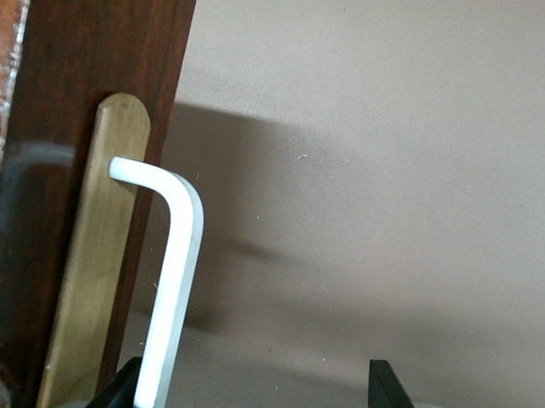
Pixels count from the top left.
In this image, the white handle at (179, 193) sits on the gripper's left.
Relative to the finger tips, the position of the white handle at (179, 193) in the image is higher.
